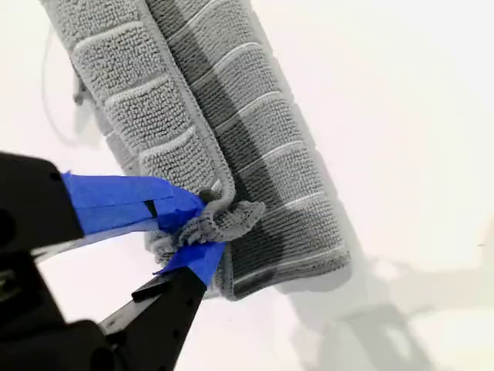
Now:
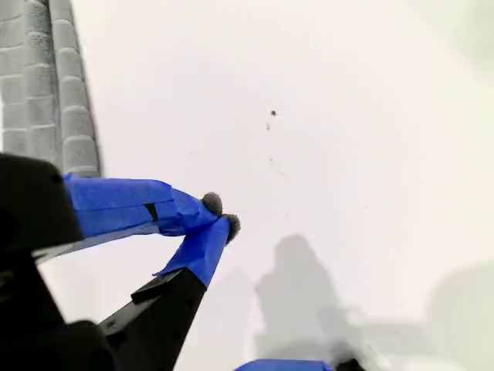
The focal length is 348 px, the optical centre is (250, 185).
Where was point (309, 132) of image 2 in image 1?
out of view
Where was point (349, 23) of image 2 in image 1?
out of view
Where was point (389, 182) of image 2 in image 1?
out of view
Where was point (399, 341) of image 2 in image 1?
out of view
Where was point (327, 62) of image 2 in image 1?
out of view
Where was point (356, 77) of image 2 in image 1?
out of view
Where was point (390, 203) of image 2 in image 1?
out of view
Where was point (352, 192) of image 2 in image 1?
out of view
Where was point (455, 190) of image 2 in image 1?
out of view
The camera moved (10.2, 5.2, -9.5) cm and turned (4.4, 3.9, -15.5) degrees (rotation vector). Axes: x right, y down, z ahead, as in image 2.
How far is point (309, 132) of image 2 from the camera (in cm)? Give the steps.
In image 1: out of view, so can't triangulate
Depth ≈ 20.2 cm
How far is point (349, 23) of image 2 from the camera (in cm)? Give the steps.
In image 1: out of view, so can't triangulate
Depth ≈ 19.3 cm
